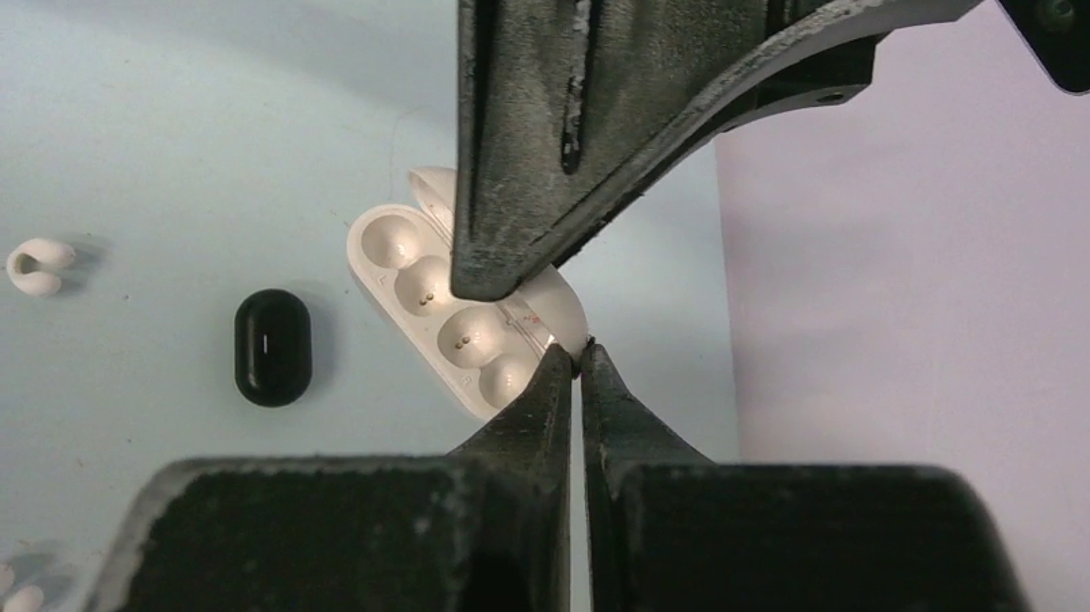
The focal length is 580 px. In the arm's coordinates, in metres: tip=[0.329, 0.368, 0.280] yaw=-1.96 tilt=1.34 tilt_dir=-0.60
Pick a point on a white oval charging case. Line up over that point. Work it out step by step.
White oval charging case: at (480, 340)
Spot straight below the gripper: (272, 443)
Error right in the image ≈ -0.018 m (as if seen from straight overhead; perspective puts the point's pixel right of the landing spot)
Error up in the image ≈ 0.004 m
Image right, in the arm's axes = (cos(yaw), sin(yaw)) = (cos(-1.96), sin(-1.96)) = (-0.379, -0.925)
Image up, in the arm's axes = (-sin(yaw), cos(yaw)) = (0.925, -0.379)
Move = error right × image right + error up × image up = -0.018 × (-0.379, -0.925) + 0.004 × (0.925, -0.379) = (0.011, 0.015) m
Target = tip + move = (0.329, 0.368) + (0.011, 0.015) = (0.340, 0.383) m
Length of the move = √(0.011² + 0.015²) = 0.019 m
Lined up to begin with (within 0.02 m)? 0.019 < 0.02, so yes
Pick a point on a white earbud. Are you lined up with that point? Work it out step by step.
White earbud: at (49, 252)
Spot straight below the gripper: (272, 443)
Error right in the image ≈ -0.119 m
Error up in the image ≈ 0.081 m
Image right, in the arm's axes = (cos(yaw), sin(yaw)) = (cos(-1.96), sin(-1.96)) = (-0.379, -0.925)
Image up, in the arm's axes = (-sin(yaw), cos(yaw)) = (0.925, -0.379)
Move = error right × image right + error up × image up = -0.119 × (-0.379, -0.925) + 0.081 × (0.925, -0.379) = (0.120, 0.079) m
Target = tip + move = (0.329, 0.368) + (0.120, 0.079) = (0.449, 0.447) m
Length of the move = √(0.120² + 0.079²) = 0.144 m
Lined up (within 0.02 m)? 0.144 ≥ 0.02, so no
